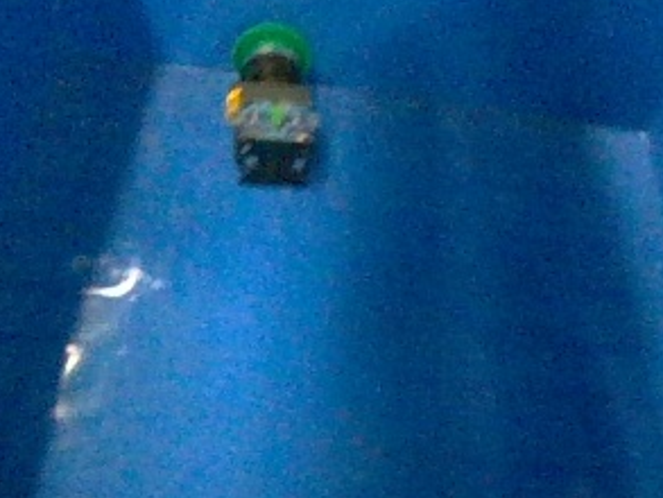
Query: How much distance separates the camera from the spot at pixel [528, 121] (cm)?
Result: About 49.6 cm
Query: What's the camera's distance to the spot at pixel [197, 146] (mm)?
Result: About 450 mm
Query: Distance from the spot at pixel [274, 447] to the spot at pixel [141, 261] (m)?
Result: About 0.108 m
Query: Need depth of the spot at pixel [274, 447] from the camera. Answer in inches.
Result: About 13.5 in
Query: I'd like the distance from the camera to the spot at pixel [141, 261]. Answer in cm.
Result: About 39.8 cm
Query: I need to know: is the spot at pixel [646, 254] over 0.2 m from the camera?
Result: Yes
